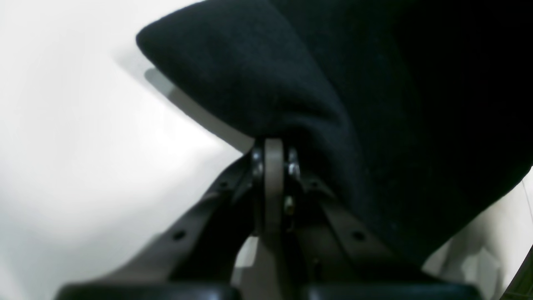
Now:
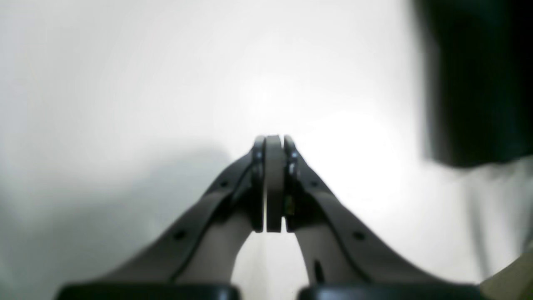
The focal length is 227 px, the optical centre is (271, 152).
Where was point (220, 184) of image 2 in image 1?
on the gripper
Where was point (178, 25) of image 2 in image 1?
out of view
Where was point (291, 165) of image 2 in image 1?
on the gripper
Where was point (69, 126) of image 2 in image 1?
out of view
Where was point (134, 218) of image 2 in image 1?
out of view
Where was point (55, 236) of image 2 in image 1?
out of view
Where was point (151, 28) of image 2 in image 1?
out of view
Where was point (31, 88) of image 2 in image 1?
out of view
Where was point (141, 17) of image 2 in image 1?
out of view
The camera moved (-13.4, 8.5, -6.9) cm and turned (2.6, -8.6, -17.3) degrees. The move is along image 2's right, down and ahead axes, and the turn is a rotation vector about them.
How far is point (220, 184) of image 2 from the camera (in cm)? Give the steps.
In image 1: it moves with the camera, so can't triangulate
Estimated depth ≈ 8.7 cm
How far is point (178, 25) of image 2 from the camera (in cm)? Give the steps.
In image 1: out of view, so can't triangulate
Estimated depth ≈ 14.5 cm
